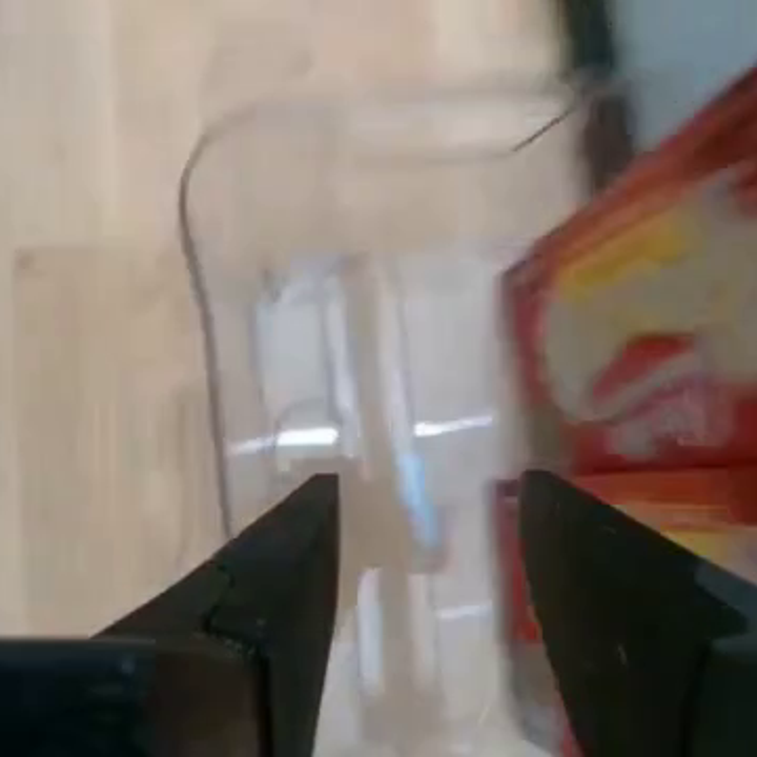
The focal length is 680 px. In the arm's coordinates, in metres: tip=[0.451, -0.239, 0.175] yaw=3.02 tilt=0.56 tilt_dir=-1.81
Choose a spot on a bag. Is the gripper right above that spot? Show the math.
Bag: pixel (739, 360)
Going straight down, the gripper lands at: (356, 510)
Offset right in the picture ≈ 0.093 m
Offset up in the picture ≈ 0.037 m
Picture right, in the arm's axes = (cos(yaw), sin(yaw)) = (cos(3.02), sin(3.02)) = (-0.993, 0.121)
Picture up, in the arm's axes = (-sin(yaw), cos(yaw)) = (-0.121, -0.993)
Move = offset right × picture right + offset up × picture up = 0.093 × (-0.993, 0.121) + 0.037 × (-0.121, -0.993) = (-0.097, -0.025) m
New position = tip + move = (0.451, -0.239) + (-0.097, -0.025) = (0.354, -0.264) m
Distance to move = √((-0.097)² + (-0.025)²) = 0.100 m
Lined up (within 0.02 m)? 0.100 ≥ 0.02, so no
